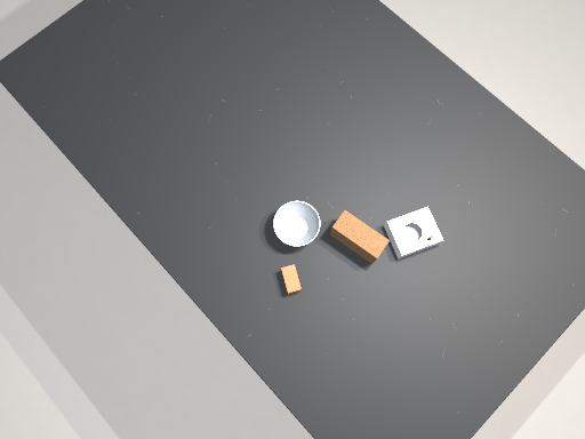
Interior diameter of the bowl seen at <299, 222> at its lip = 9.5 cm
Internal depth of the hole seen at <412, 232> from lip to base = 2.8 cm
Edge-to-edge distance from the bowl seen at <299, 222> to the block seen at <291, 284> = 3.9 cm
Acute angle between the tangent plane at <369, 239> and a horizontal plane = 0 deg
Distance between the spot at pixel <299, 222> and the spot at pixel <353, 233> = 13.2 cm
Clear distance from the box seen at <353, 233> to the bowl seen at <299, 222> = 2.4 cm
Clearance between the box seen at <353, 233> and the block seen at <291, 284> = 10.5 cm
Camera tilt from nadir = 15 deg
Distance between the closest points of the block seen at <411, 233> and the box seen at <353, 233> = 1.8 cm
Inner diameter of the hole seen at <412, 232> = 4.0 cm
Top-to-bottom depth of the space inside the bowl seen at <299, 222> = 4.0 cm
